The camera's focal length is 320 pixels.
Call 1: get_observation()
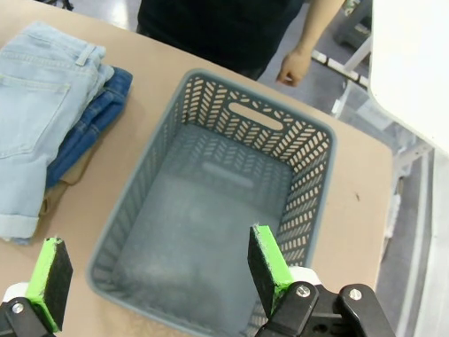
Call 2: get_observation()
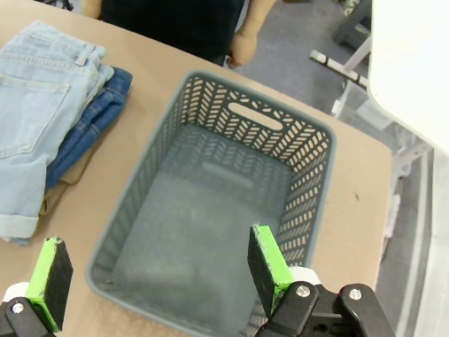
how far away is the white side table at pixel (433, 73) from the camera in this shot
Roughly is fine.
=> Roughly 31 inches from the viewpoint.
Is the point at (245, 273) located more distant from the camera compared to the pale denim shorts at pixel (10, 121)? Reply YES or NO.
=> YES
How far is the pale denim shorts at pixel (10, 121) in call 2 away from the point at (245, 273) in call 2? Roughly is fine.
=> It's about 15 inches.
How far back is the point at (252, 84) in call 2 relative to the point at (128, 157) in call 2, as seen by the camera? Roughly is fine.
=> It's 4 inches deeper.
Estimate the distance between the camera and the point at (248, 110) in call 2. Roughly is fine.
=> 20 inches, roughly.
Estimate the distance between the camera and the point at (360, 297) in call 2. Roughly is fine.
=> Maybe 3 inches.
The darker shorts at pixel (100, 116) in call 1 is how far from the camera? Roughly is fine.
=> About 17 inches.
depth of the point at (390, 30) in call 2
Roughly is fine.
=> That's 32 inches.
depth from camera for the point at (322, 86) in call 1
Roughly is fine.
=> 72 inches from the camera.
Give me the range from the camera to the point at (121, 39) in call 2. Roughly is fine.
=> It's roughly 22 inches from the lens.
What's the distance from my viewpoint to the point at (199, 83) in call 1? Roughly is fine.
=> 17 inches, roughly.
